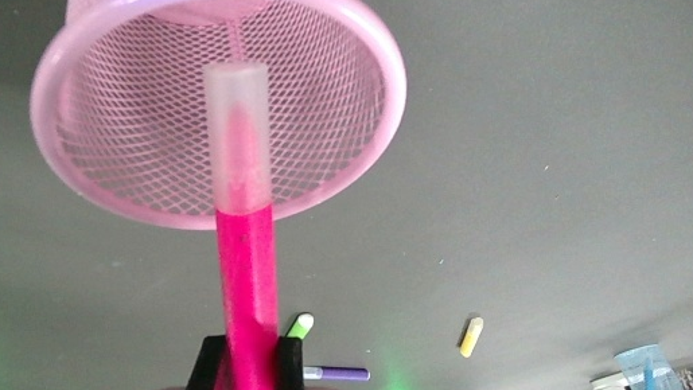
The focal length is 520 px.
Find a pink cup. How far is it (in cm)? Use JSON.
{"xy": [96, 153], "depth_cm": 13.6}
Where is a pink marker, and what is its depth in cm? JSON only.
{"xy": [245, 268], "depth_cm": 13.8}
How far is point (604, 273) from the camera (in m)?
0.567
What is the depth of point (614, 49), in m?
0.269
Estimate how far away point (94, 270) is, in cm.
36.0
